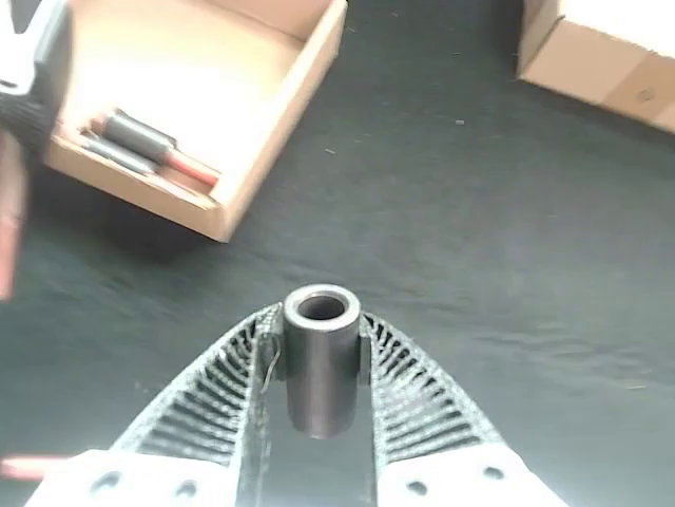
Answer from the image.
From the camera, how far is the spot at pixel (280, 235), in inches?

10.1 inches.

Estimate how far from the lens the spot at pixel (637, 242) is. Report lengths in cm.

29.4 centimeters.

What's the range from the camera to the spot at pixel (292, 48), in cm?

30.8 centimeters.

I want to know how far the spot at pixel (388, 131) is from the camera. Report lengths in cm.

30.1 centimeters.

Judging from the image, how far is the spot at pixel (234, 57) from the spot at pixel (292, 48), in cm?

3.8 centimeters.

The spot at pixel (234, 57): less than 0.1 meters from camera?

No.

